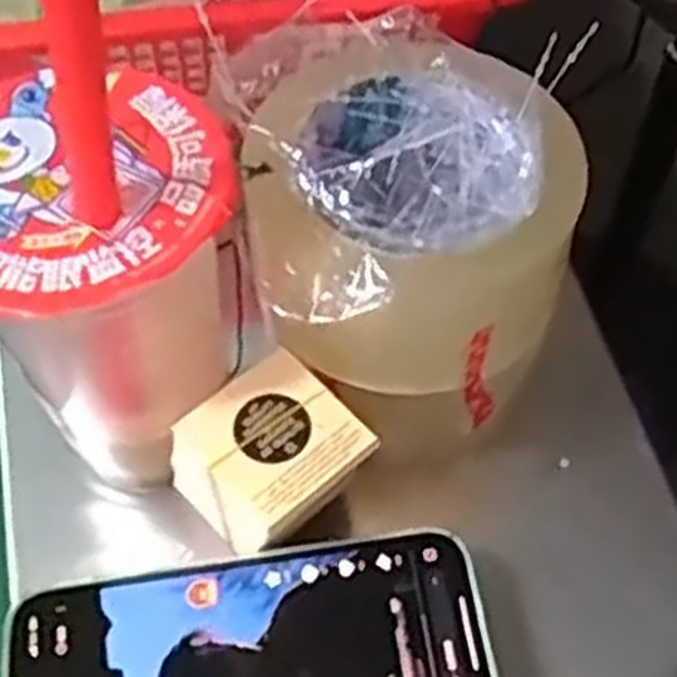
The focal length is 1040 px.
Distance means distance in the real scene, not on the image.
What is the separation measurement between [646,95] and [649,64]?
3.6 centimetres

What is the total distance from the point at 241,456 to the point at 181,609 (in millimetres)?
58

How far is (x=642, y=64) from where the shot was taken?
2.801 ft

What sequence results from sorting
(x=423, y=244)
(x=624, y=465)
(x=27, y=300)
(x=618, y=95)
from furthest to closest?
1. (x=618, y=95)
2. (x=624, y=465)
3. (x=423, y=244)
4. (x=27, y=300)

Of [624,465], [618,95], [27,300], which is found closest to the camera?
[27,300]

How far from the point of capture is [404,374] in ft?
1.11

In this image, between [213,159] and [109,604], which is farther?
[109,604]

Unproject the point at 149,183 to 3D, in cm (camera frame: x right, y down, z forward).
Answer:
(-5.2, -4.3, 29.1)

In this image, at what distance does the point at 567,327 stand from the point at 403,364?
10.8cm

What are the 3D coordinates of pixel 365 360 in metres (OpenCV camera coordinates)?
(0.009, 0.007, 0.340)

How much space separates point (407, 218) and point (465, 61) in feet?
0.21

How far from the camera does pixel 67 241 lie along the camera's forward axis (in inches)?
11.04

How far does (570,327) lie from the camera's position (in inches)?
16.41

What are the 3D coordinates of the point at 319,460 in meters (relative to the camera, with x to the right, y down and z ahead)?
(-0.006, 0.037, 0.313)

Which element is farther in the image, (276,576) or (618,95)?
(618,95)

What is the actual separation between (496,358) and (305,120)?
0.10 meters

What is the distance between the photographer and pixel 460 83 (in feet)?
1.14

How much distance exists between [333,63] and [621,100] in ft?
2.05

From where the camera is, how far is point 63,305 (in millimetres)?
270

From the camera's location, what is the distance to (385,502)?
392mm

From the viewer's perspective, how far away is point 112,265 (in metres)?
0.28

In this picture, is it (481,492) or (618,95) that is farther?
(618,95)

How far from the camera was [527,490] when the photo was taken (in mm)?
394
